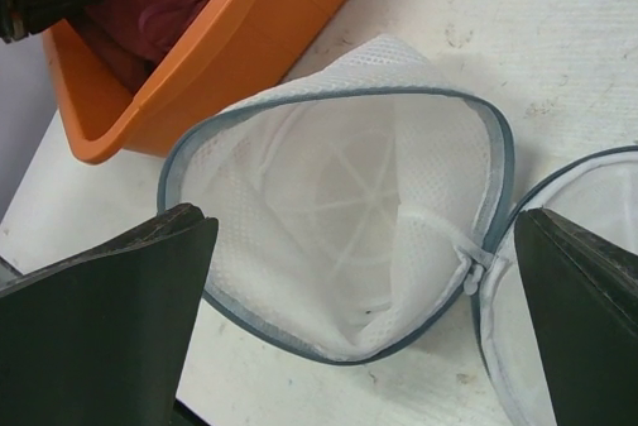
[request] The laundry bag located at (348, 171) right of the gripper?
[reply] No
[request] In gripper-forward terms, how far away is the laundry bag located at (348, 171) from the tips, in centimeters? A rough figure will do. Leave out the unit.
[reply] 15
